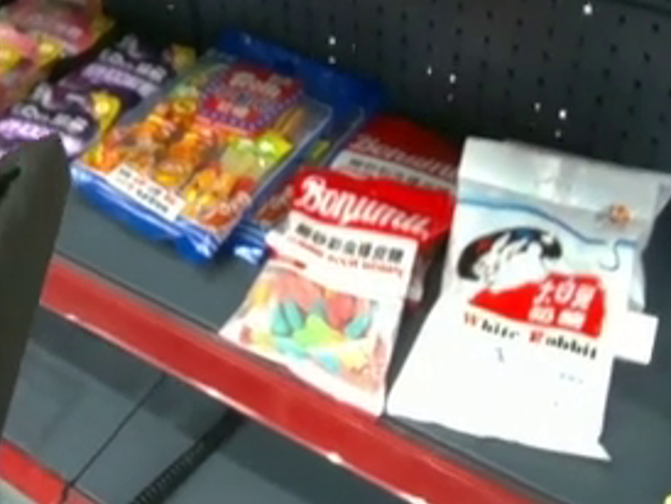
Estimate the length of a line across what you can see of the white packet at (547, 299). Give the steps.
Actual size ≈ 14.3 cm
Endpoints: (443, 276), (651, 322)
Size in pixels = √((651 - 443)² + (322 - 276)²) = 213 px
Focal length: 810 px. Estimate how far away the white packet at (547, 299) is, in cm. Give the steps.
Depth = focal length · actual size / size in pixels = 810 · 14.3 / 213 = 54.4 cm
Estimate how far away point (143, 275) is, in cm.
62.2
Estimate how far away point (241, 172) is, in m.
0.66
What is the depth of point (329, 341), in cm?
56.2
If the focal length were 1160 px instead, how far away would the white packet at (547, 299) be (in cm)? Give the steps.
Depth = focal length · actual size / size in pixels = 1160 · 14.3 / 213 = 77.9 cm
